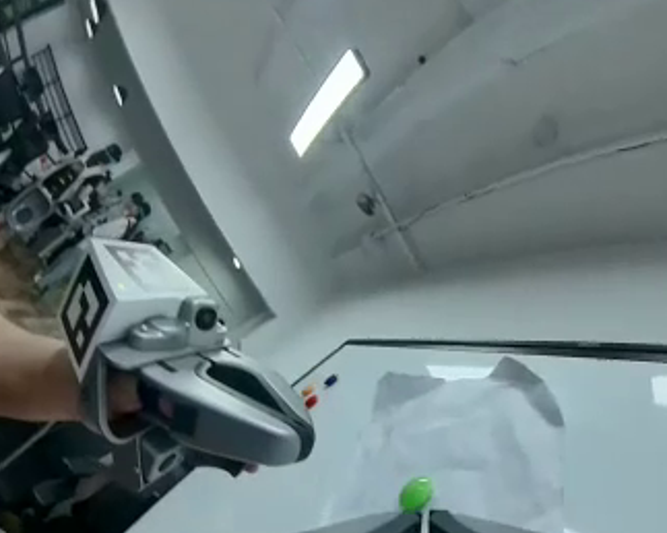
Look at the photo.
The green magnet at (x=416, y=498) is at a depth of 175 mm.
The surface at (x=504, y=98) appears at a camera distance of 1602 mm.
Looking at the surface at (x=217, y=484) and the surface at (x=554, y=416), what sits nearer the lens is the surface at (x=554, y=416).
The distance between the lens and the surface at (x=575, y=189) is 1295 mm.
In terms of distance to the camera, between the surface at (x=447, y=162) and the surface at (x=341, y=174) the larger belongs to the surface at (x=341, y=174).
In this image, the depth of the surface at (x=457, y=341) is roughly 395 mm.
